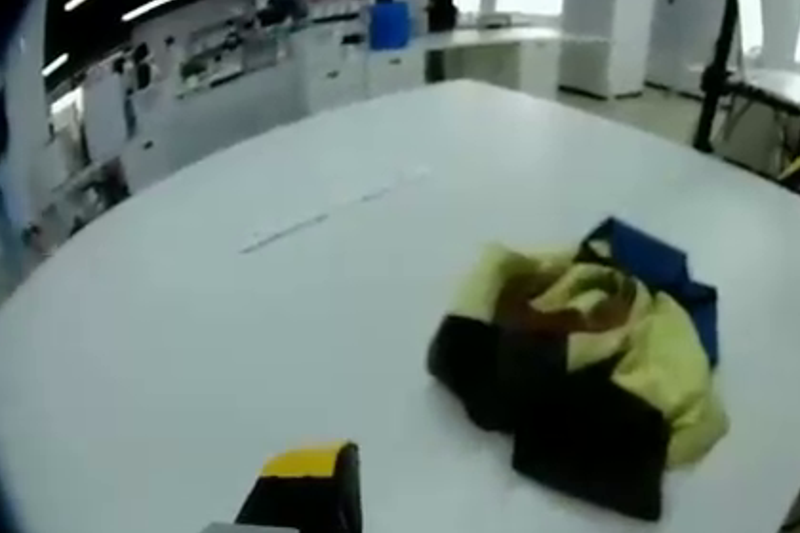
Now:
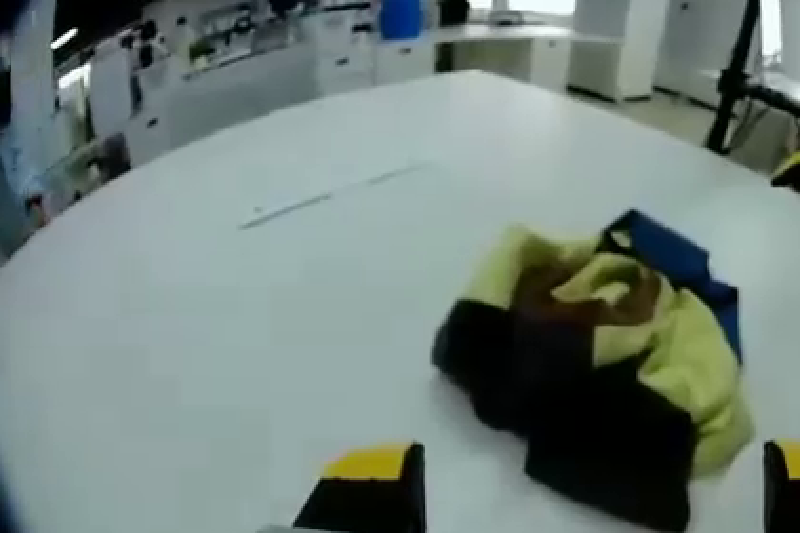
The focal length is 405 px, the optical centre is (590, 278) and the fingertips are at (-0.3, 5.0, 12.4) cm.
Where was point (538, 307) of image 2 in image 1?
[517, 318]
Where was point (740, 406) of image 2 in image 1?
[712, 402]
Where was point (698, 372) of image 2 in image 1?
[670, 371]
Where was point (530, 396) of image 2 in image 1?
[514, 400]
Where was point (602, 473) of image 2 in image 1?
[582, 467]
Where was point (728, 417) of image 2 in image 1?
[699, 413]
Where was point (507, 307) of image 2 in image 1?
[489, 320]
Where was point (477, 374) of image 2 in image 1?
[466, 381]
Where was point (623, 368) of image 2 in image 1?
[596, 371]
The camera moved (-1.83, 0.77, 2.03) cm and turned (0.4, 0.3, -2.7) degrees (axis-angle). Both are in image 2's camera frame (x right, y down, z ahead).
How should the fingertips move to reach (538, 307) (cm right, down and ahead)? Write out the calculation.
In image 1: (517, 318)
Lens distortion: small
Corrected for the turn = (517, 318) rotated by (-0.4, -0.3, 2.7) degrees = (513, 317)
Shift in x = 513 - 538 = -25 px
Pixels from centre = 513 - 590 = -77 px
Depth = (focal length * move right - pixels from centre * move ahead) / shift = (405 * (-1.83) - (-77) * 2.03) / (-25) = (-741.15 - (-156.31)) / (-25) = -584.84 / (-25) = 23.4 cm
Right of the camera = (x - centre x) * depth / focal length = (538 - 590) * 23.4 / 405 = -3.0 cm
Down from the camera = (y - centre y) * depth / focal length = (307 - 278) * 23.4 / 405 = 1.7 cm
Offset = (right, down, depth) - fingertips = (-3.0, 1.7, 23.4) - (-0.3, 5.0, 12.4) = (-2.7, -3.3, 11.0) cm
Between the fingers? no
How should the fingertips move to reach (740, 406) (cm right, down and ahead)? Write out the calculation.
In image 1: (712, 402)
Lens distortion: too large to triangulate
Depth by eye ≈ 23.1 cm
Right of the camera ≈ 9.3 cm
Down from the camera ≈ 8.0 cm
Offset = (right, down, depth) - fingertips = (9.3, 8.0, 23.1) - (-0.3, 5.0, 12.4) = (9.6, 3.0, 10.7) cm
Between the fingers? no
